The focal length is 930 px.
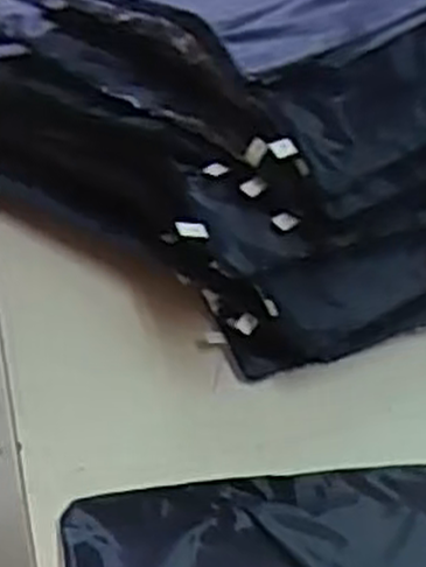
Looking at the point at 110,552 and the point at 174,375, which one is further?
the point at 174,375

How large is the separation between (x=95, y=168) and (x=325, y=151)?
0.630ft

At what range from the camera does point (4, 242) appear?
71.5cm

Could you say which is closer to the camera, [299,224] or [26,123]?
[299,224]

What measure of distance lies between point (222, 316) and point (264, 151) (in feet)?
0.379

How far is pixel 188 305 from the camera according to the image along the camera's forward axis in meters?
0.638

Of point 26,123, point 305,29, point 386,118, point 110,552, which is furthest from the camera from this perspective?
point 26,123

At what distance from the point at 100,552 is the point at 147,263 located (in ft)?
0.726

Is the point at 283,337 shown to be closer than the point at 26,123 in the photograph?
Yes

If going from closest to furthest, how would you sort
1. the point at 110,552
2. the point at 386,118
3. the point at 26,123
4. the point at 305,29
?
1. the point at 110,552
2. the point at 386,118
3. the point at 305,29
4. the point at 26,123

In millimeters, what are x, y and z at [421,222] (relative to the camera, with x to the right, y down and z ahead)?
(134, -38, 599)

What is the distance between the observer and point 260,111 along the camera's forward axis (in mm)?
580

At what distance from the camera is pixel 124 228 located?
2.164 feet

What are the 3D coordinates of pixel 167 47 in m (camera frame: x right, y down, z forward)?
(-0.029, -0.153, 0.643)

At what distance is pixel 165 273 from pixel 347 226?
140mm

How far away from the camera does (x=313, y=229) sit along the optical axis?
57.2 cm

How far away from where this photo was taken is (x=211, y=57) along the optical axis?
609mm

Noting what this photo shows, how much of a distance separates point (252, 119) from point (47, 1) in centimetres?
22.8

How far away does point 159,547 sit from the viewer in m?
0.513

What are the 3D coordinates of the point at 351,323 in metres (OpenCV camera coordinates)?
(0.089, 0.026, 0.594)

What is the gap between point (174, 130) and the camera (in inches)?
24.37

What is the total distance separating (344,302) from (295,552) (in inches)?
6.44

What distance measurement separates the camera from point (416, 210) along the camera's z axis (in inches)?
23.32
